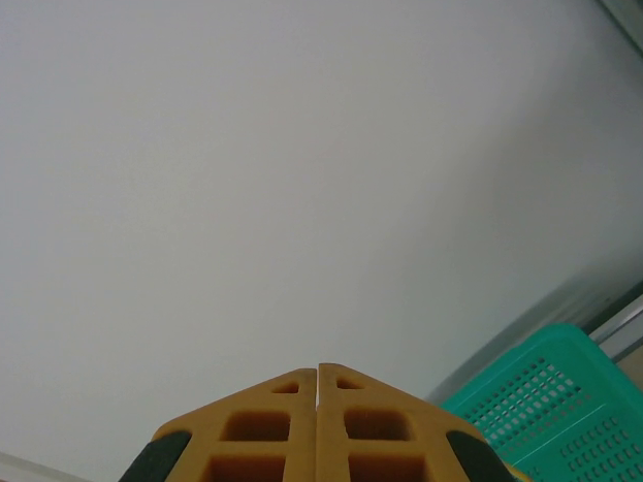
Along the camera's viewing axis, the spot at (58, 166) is 40.9 cm out.
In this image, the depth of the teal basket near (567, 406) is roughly 44.4 cm.
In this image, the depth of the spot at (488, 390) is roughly 45.0 cm.
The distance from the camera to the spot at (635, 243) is 48.7 cm.
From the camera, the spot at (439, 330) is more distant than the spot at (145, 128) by 14.2 cm.
